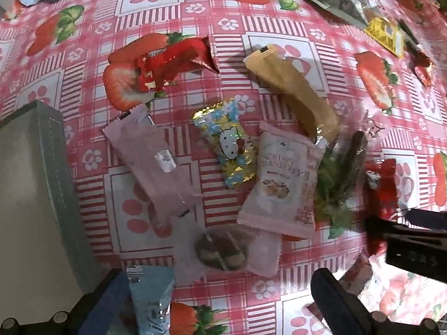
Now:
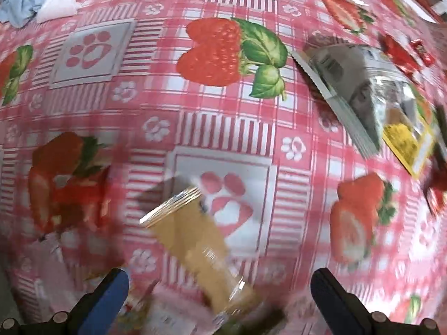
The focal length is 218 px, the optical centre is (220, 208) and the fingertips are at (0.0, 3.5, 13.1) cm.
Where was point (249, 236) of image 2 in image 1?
[315, 81]
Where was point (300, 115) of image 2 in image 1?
[314, 18]
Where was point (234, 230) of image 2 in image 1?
[304, 76]
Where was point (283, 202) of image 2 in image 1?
[326, 61]
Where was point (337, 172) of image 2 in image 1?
[349, 48]
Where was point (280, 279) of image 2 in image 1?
[347, 112]
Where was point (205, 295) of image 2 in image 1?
[302, 126]
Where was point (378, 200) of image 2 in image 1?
[382, 68]
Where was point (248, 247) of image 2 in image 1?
[318, 87]
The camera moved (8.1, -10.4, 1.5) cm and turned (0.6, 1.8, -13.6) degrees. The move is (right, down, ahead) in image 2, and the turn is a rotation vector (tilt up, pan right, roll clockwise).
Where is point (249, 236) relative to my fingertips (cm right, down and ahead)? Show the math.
In image 1: (315, 81)
Lens distortion: too large to triangulate
Depth by eye ≈ 13.8 cm
Right of the camera = (x - centre x) × depth / focal length = (249 - 220) × 13.8 / 218 = 1.8 cm
Down from the camera = (y - centre y) × depth / focal length = (236 - 208) × 13.8 / 218 = 1.8 cm
From the fingertips = (right, down, depth) - fingertips = (1.8, 1.8, 13.8) - (0.0, 3.5, 13.1) = (1.8, -1.7, 0.7) cm
Would closing now pinch that exact spot? maybe
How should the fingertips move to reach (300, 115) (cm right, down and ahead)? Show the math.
In image 1: (314, 18)
Lens distortion: too large to triangulate
Depth by eye ≈ 13.7 cm
Right of the camera ≈ 5.7 cm
Down from the camera ≈ -6.6 cm
From the fingertips = (right, down, depth) - fingertips = (5.7, -6.6, 13.7) - (0.0, 3.5, 13.1) = (5.7, -10.1, 0.6) cm
Would closing now pinch that exact spot? no
